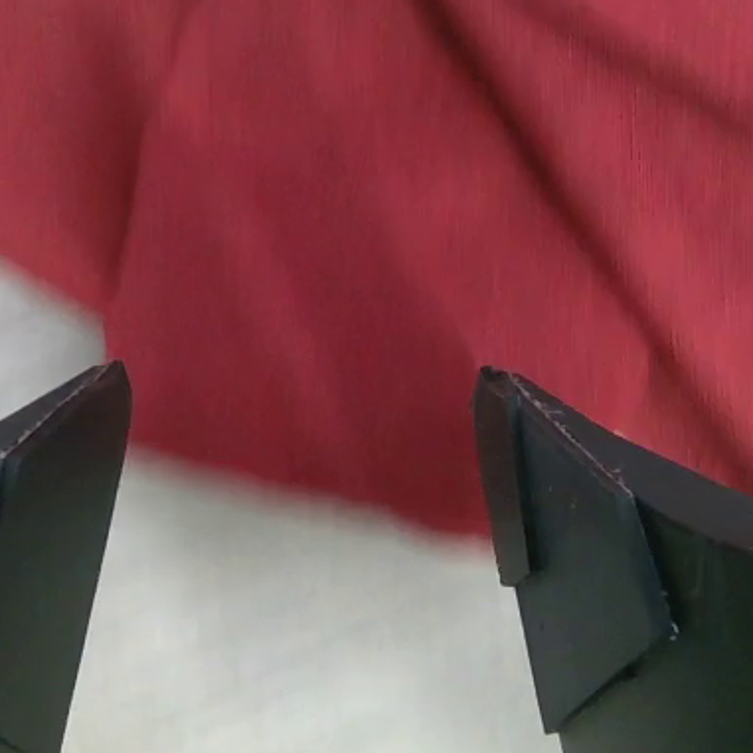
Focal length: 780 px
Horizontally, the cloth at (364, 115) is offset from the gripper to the right.
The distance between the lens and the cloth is 17.6 cm.
